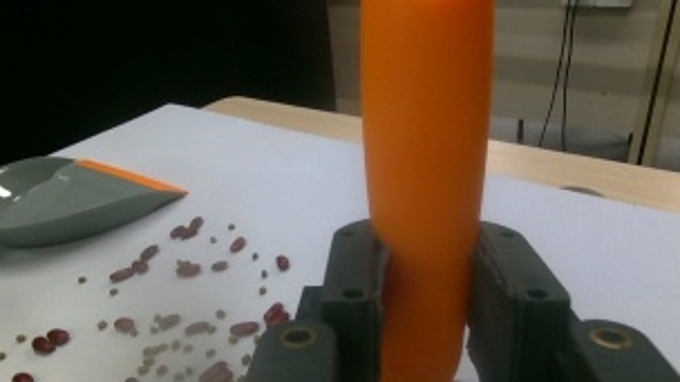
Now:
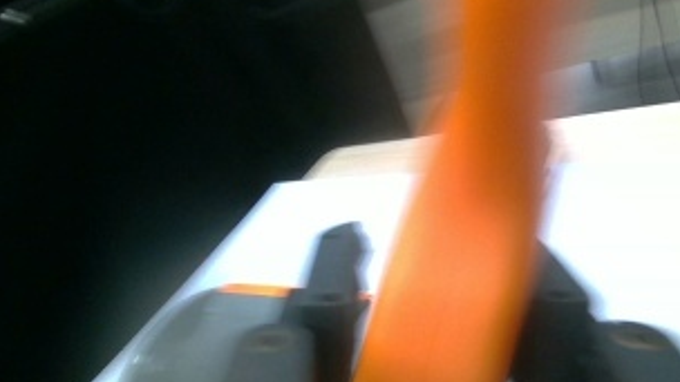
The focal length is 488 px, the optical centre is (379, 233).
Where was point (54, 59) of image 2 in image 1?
out of view
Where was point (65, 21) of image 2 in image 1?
out of view
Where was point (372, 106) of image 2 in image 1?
[307, 86]
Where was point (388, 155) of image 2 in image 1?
[268, 111]
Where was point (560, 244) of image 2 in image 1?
[328, 191]
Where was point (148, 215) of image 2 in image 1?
[52, 100]
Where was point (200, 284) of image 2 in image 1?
[64, 156]
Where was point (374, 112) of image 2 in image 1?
[307, 92]
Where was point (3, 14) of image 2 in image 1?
out of view
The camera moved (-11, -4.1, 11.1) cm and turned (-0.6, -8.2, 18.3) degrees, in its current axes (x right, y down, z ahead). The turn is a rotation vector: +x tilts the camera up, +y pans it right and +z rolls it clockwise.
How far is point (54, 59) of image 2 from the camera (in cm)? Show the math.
In image 1: out of view, so can't triangulate
Estimated depth ≈ 75.2 cm
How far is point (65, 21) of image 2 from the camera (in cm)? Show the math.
In image 1: out of view, so can't triangulate
Estimated depth ≈ 76.9 cm
